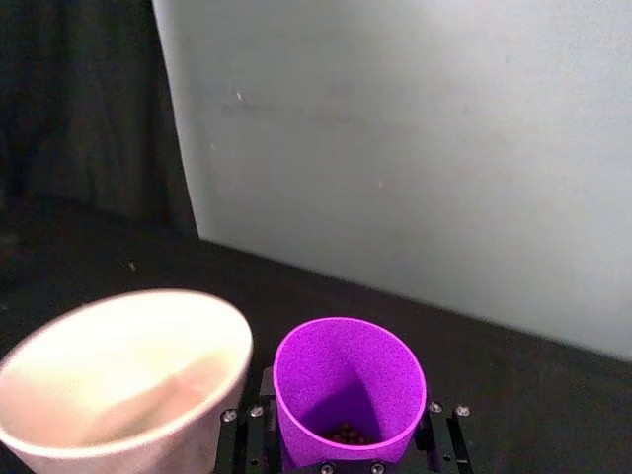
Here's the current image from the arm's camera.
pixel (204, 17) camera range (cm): 79.3
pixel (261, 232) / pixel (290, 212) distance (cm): 10.6
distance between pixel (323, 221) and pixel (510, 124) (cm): 38.5
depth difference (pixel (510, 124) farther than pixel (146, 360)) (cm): 30.4
